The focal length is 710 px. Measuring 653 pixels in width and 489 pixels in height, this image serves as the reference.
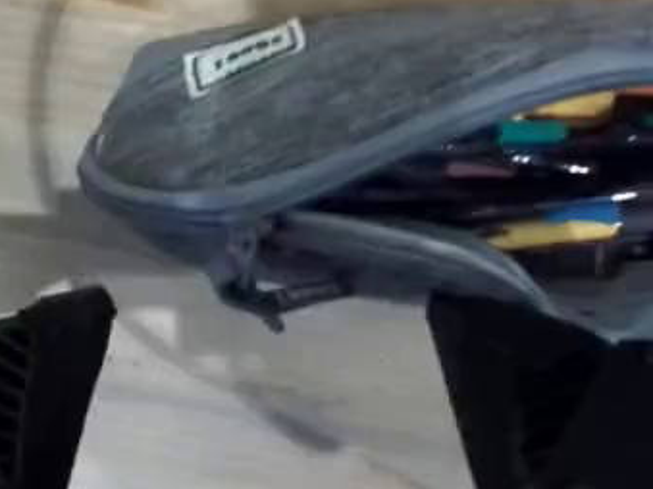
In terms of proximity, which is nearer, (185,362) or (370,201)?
(370,201)

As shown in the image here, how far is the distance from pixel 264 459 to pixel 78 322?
0.163 m

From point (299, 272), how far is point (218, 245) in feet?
0.112

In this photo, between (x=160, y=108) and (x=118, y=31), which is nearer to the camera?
(x=160, y=108)

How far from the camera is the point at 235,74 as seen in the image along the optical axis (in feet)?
0.670

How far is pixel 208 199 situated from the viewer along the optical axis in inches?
6.88

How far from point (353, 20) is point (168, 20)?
0.074m

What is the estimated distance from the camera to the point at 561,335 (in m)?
0.157

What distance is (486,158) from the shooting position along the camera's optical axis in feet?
0.767

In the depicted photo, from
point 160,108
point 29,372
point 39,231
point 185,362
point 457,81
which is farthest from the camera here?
point 185,362

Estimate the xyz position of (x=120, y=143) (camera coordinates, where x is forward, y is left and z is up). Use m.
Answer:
(0.202, 0.060, 0.030)

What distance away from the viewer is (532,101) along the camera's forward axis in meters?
0.161

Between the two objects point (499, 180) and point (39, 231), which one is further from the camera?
point (39, 231)

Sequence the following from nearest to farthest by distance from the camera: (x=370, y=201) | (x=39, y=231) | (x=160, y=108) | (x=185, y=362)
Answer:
(x=160, y=108) < (x=370, y=201) < (x=39, y=231) < (x=185, y=362)

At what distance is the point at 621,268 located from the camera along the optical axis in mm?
265

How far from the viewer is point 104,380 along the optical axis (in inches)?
11.41

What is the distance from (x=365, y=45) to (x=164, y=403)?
17.9 centimetres

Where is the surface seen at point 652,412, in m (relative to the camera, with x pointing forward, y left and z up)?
(0.130, -0.057, -0.030)

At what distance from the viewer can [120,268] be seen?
0.274 metres

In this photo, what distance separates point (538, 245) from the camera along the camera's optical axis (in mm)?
246

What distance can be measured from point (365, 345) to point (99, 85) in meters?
0.146

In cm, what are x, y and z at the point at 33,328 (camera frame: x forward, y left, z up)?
(15.7, 6.7, -1.9)

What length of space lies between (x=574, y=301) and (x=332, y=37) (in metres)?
0.127
